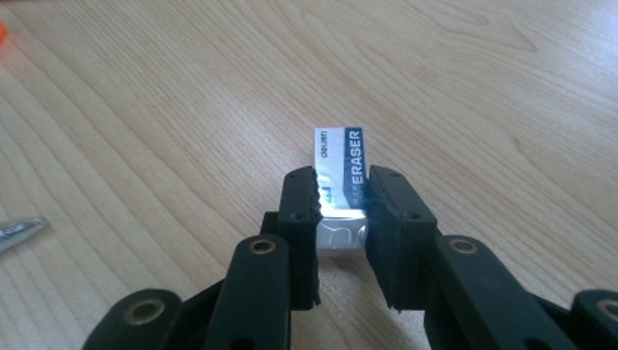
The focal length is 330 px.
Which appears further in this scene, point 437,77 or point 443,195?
point 437,77

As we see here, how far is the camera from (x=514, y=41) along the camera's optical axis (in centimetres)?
15.1

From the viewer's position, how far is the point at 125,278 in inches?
4.56

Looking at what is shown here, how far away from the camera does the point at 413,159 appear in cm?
12.8

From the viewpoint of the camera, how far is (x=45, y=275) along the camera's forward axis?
11.8 centimetres

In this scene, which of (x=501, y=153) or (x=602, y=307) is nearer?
(x=602, y=307)

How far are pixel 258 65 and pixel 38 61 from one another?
0.114m

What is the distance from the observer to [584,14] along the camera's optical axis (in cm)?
15.6

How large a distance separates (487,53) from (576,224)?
83 mm

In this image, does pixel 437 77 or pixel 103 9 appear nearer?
pixel 437 77

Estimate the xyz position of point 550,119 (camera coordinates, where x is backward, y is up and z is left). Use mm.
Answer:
(-132, 23, -99)

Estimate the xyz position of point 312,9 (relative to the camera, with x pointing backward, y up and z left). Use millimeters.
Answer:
(-169, 86, -2)

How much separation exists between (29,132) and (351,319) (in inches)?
6.29

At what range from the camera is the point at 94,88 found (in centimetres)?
15.6

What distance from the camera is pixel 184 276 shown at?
11.5cm

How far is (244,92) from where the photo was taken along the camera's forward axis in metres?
0.148

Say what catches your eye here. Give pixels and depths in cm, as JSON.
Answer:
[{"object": "eraser", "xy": [341, 171], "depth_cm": 9.0}]
